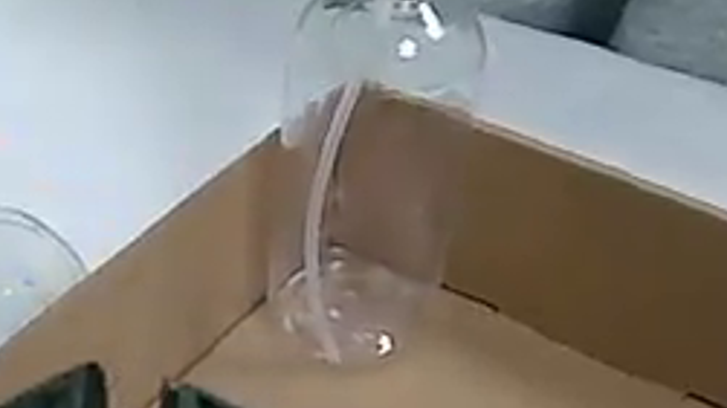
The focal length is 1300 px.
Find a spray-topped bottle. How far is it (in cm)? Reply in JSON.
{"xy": [363, 201], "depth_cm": 31.3}
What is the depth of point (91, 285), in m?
0.289
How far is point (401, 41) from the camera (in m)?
0.287
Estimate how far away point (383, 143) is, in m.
0.302
